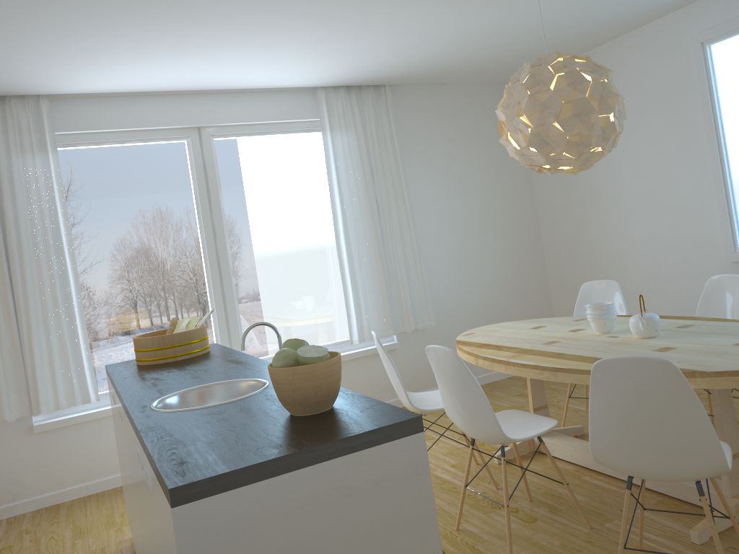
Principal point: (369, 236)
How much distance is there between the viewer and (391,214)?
5365mm

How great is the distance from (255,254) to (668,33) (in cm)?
348

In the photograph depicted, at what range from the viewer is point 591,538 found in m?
2.73

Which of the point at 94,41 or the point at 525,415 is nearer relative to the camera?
the point at 525,415

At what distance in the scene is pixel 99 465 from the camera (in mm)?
4336

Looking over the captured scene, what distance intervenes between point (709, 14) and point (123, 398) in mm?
4313

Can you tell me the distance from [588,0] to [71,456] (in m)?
4.50

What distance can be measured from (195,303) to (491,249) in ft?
8.80

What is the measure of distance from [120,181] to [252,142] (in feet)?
3.41

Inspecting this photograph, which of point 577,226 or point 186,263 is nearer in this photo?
point 186,263

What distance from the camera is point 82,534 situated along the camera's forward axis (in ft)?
11.9

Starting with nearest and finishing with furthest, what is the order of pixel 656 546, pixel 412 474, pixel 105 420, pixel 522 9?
1. pixel 412 474
2. pixel 656 546
3. pixel 522 9
4. pixel 105 420

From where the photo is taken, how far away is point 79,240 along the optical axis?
4475 millimetres

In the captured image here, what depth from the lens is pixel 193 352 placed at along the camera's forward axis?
3.25 meters

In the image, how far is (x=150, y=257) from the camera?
15.3 ft

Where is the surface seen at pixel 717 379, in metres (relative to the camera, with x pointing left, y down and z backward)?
(-1.29, 0.53, -2.37)

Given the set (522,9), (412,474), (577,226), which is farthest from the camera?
(577,226)

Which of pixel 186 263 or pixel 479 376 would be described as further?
pixel 479 376

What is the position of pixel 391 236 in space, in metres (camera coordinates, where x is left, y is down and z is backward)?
(-0.18, 0.00, -5.34)

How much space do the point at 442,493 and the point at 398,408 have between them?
6.72 feet

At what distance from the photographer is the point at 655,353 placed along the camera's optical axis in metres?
2.78

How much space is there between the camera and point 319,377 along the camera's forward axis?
169 cm

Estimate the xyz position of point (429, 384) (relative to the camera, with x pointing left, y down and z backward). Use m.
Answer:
(-0.51, 1.27, -5.47)
